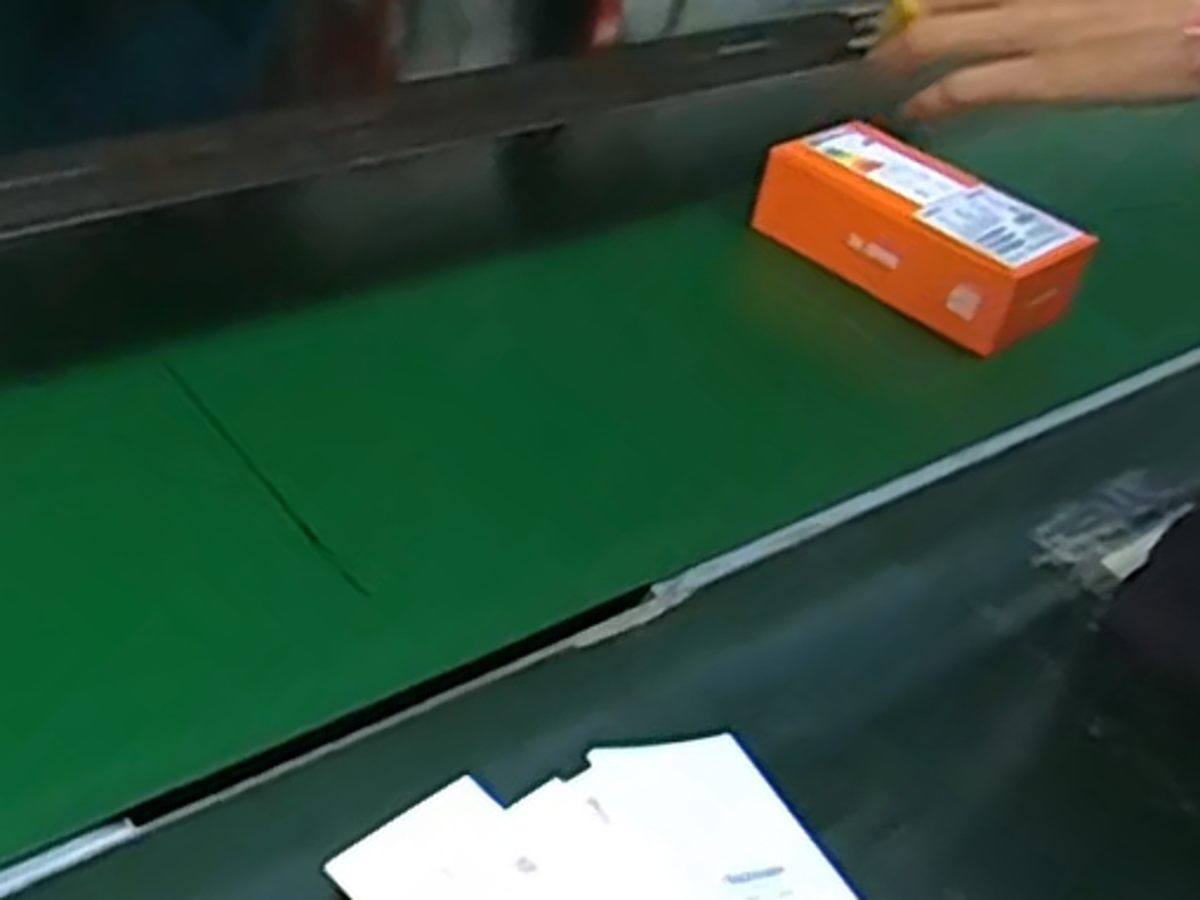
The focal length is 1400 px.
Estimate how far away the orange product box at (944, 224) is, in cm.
85.4
